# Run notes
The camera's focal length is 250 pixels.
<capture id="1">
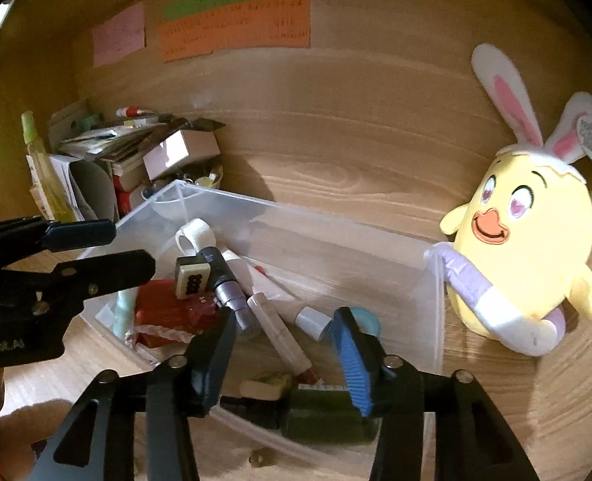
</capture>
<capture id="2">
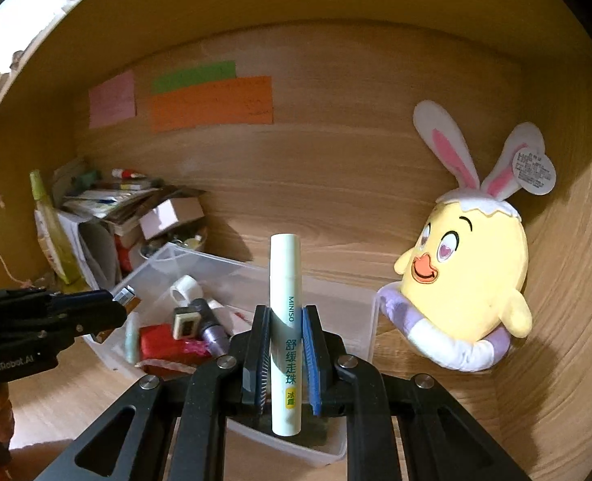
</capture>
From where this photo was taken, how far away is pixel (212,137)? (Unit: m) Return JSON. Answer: {"result_m": 0.317}
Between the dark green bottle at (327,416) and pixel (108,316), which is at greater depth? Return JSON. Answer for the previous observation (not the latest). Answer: {"result": "pixel (108,316)"}
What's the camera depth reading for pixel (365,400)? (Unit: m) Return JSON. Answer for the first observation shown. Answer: {"result_m": 0.065}
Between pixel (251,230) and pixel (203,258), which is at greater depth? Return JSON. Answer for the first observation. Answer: {"result": "pixel (251,230)"}
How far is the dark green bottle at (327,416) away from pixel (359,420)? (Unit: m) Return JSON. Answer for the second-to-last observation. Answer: {"result_m": 0.018}
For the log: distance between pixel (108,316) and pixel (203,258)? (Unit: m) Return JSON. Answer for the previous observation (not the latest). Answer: {"result_m": 0.111}
